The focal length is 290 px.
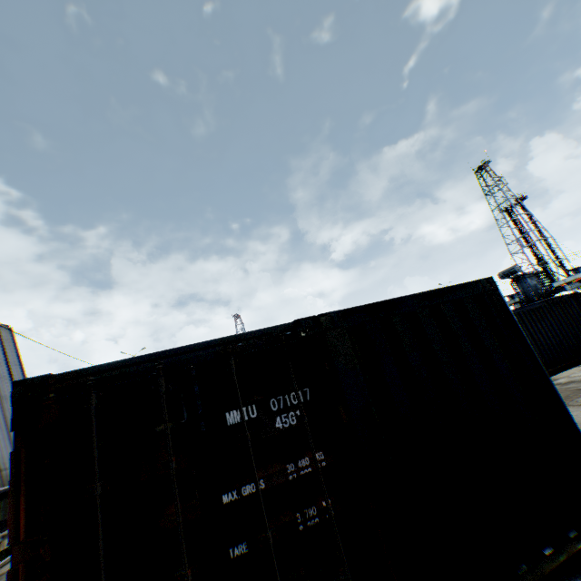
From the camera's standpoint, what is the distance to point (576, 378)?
411 inches

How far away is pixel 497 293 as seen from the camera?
12.5 ft

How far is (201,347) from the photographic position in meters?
2.76

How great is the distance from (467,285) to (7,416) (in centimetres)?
2153

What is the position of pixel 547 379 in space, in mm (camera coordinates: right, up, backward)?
(3070, -1056, -3465)

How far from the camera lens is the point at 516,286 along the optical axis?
27.1 metres

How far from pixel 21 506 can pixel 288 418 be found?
198 cm

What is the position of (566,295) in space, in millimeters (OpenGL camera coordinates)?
(13493, -244, -14180)

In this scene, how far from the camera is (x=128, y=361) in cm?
257

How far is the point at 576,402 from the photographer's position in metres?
7.78

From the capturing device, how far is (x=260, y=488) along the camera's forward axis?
95.1 inches

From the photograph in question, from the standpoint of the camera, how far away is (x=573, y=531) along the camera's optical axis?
285cm

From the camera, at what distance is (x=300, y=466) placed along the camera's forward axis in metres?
2.55

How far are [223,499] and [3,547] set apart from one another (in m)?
15.9

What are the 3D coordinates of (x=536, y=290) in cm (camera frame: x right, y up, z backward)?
(2255, 4, -2667)

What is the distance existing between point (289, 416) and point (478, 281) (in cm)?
304
